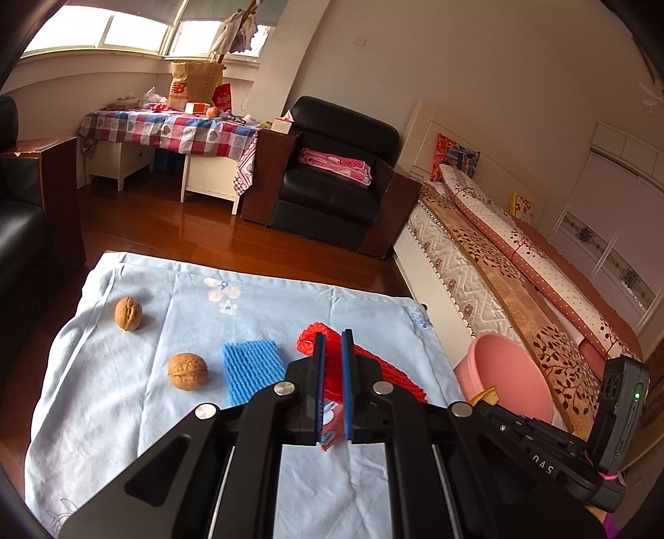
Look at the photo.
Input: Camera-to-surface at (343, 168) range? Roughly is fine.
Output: 57 in
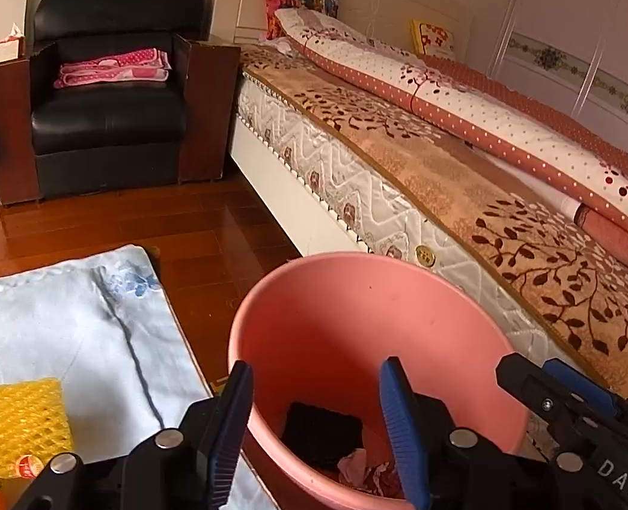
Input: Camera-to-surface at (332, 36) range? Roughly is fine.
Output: 49 in
